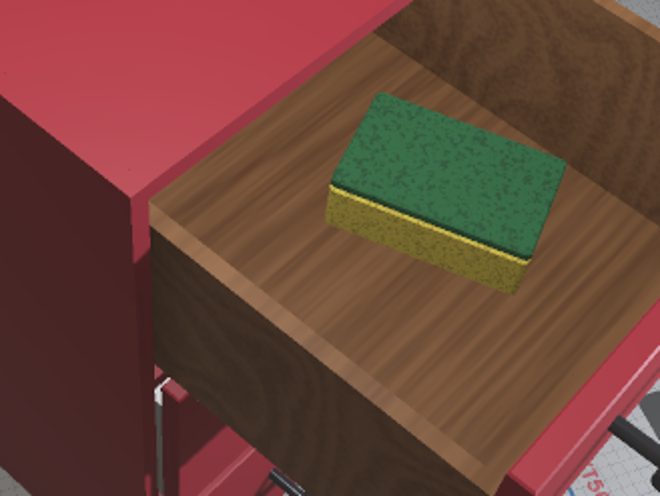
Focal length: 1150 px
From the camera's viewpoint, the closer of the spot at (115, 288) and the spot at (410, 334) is the spot at (115, 288).
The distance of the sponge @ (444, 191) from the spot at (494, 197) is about 1 inch.
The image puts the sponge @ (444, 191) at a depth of 22 inches.
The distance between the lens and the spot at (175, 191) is 23 inches.
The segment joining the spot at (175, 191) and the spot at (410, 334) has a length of 5 inches.
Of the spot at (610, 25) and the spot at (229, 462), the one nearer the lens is the spot at (610, 25).
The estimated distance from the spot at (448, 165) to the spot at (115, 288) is 7 inches.
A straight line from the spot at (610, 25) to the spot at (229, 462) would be 12 inches long.
